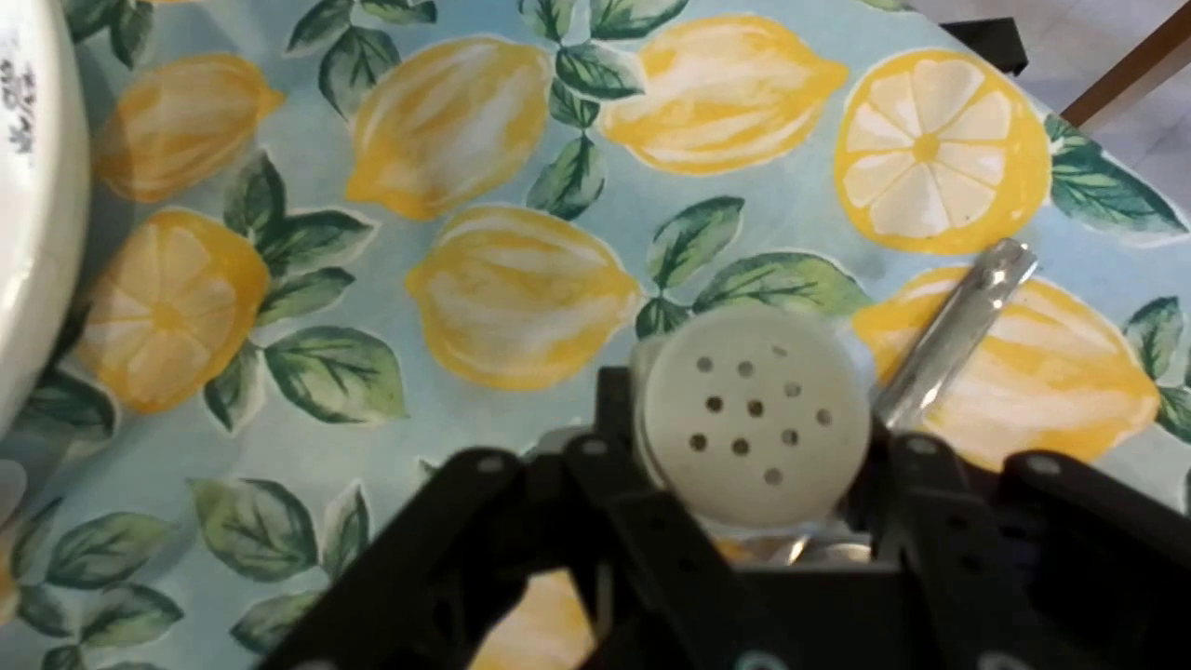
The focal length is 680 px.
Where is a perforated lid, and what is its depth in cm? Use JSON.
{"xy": [755, 415], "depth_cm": 11.9}
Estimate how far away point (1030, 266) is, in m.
0.227
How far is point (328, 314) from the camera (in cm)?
25.4
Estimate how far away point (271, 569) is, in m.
0.238
